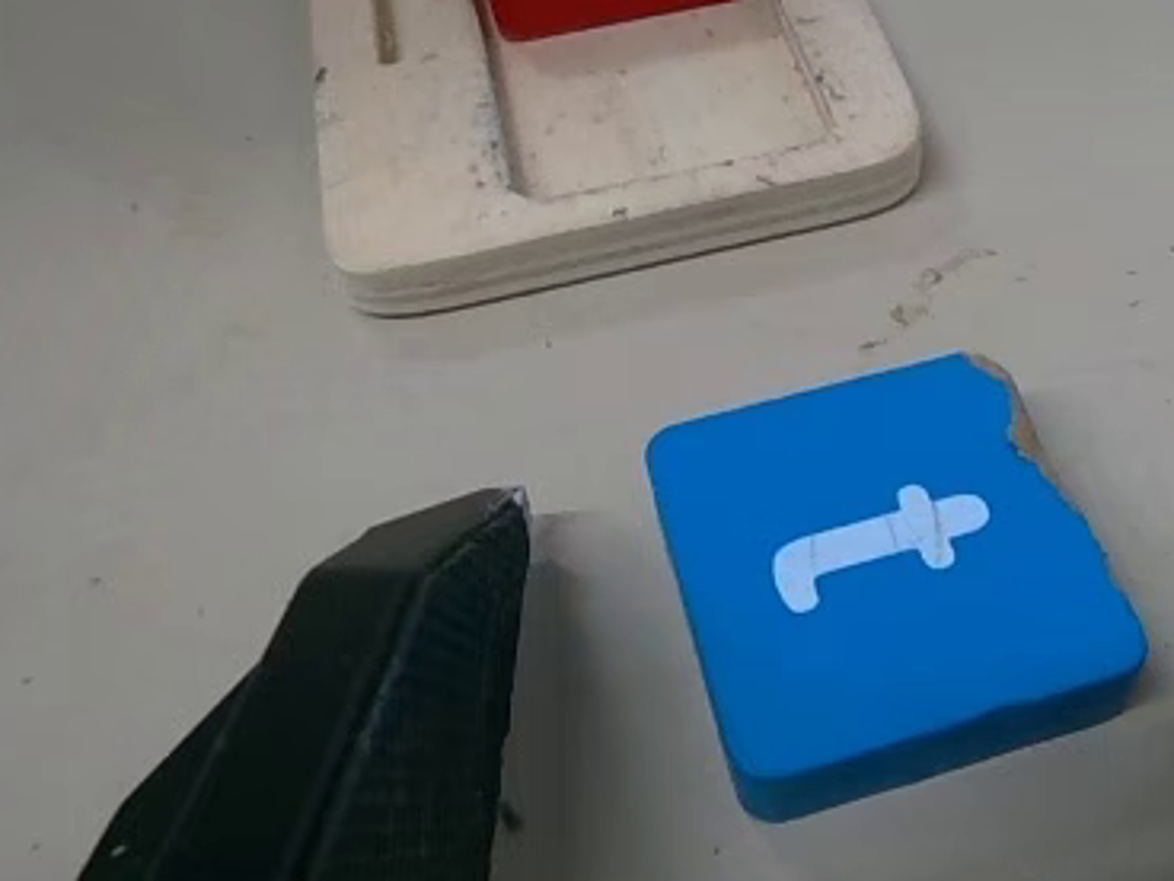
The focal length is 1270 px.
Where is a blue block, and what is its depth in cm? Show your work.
Position in the image: (913, 614)
Edges: (694, 632), (1084, 521)
Span in pixels = √((1084 - 694)² + (632 - 521)²) = 405 px
Real span ≈ 3.0 cm
Distance from the camera = focal length · real span / span in pixels = 1270 · 3.0 / 405 = 9.4 cm
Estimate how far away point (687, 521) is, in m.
0.095
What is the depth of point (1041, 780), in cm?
9.2
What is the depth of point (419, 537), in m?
0.090
